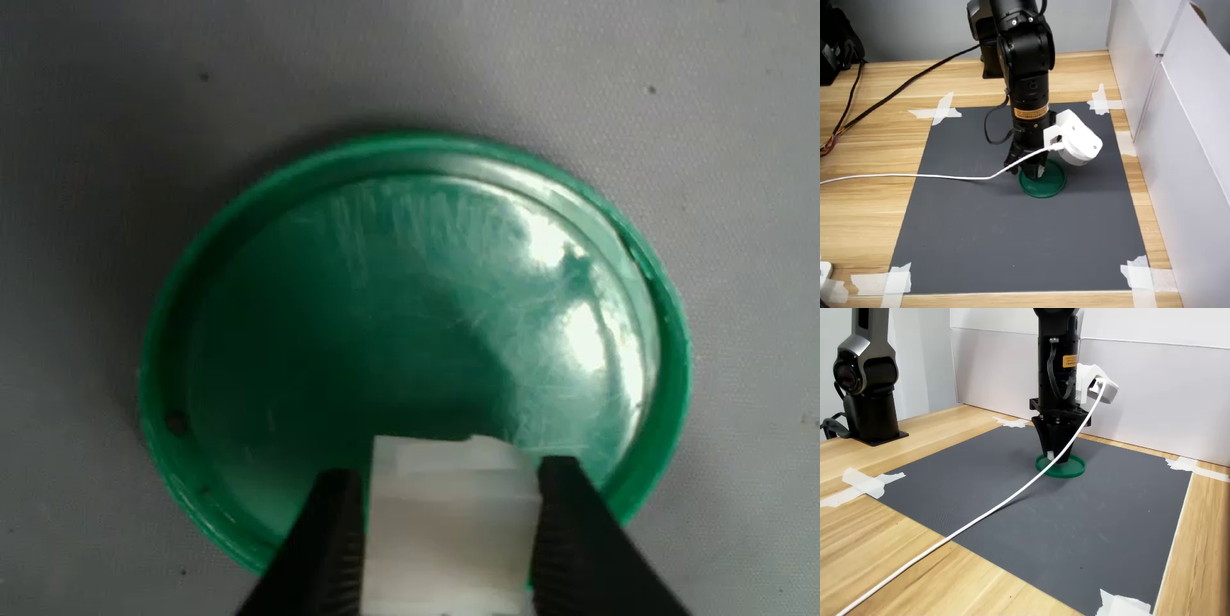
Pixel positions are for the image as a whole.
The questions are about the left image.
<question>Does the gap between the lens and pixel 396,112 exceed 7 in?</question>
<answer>no</answer>
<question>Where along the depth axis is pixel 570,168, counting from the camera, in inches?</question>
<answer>4.3 in</answer>
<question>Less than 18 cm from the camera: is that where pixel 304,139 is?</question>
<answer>yes</answer>
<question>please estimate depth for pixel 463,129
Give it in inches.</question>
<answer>4.2 in</answer>
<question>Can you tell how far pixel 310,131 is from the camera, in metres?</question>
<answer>0.103 m</answer>
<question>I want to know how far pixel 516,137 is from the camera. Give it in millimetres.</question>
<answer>107 mm</answer>
